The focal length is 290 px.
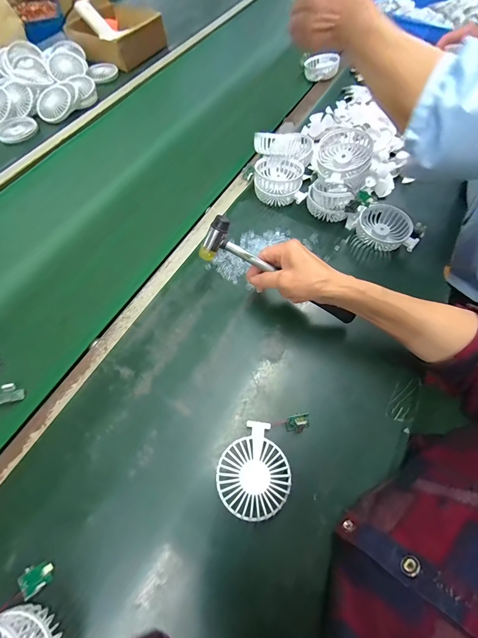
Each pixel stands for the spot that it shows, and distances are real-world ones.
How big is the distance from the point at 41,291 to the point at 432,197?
2.882ft

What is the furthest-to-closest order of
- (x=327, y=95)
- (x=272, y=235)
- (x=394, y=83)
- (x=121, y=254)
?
(x=121, y=254)
(x=327, y=95)
(x=272, y=235)
(x=394, y=83)

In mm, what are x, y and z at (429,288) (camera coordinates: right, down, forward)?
(327, -52, 494)

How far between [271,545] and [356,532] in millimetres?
102

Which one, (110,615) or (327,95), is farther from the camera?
(327,95)

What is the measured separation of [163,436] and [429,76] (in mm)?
539

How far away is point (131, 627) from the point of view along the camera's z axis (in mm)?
290

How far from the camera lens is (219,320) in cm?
44.6

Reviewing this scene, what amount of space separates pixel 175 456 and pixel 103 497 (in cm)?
8.9

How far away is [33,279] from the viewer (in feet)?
2.25

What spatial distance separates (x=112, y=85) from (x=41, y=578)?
3.329 ft

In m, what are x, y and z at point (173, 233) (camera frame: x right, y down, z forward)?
(-0.180, -0.236, 0.791)

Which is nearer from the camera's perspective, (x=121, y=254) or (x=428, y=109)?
(x=428, y=109)

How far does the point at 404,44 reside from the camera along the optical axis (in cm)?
35.3

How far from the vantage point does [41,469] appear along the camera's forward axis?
348 mm

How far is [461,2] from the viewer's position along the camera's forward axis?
0.83m

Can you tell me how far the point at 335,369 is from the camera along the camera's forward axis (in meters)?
0.41

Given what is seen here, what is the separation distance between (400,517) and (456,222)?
524 millimetres

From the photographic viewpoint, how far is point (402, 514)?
0.27m

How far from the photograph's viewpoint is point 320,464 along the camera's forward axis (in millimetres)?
362

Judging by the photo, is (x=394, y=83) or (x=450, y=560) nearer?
(x=450, y=560)

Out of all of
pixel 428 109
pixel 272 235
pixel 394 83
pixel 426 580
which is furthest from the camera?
pixel 272 235

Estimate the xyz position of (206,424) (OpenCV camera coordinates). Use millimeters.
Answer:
(-42, 139, 377)
